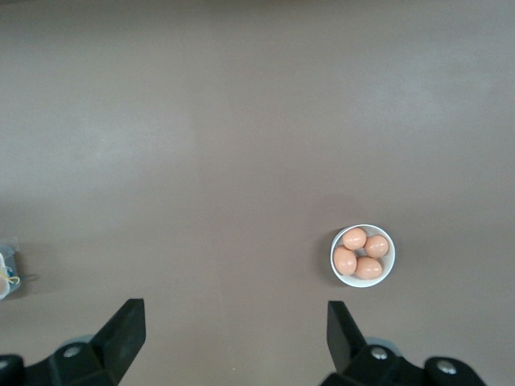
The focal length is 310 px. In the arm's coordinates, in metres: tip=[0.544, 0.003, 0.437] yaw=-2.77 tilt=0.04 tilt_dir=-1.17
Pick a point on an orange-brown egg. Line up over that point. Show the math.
Orange-brown egg: at (344, 257)
Going straight down, the gripper lands at: (252, 207)
Gap right in the image ≈ 0.166 m
Gap up in the image ≈ -0.089 m
Image right, in the arm's axes = (cos(yaw), sin(yaw)) = (cos(-2.77), sin(-2.77)) = (-0.932, -0.363)
Image up, in the arm's axes = (-sin(yaw), cos(yaw)) = (0.363, -0.932)
Move = gap right · image right + gap up · image up = 0.166 · (-0.932, -0.363) + (-0.089) · (0.363, -0.932) = (-0.187, 0.023) m
Target = tip + move = (0.544, 0.003) + (-0.187, 0.023) = (0.357, 0.026) m
Distance to move = √((-0.187)² + 0.023²) = 0.188 m
Already lined up (within 0.02 m)? 0.188 ≥ 0.02, so no
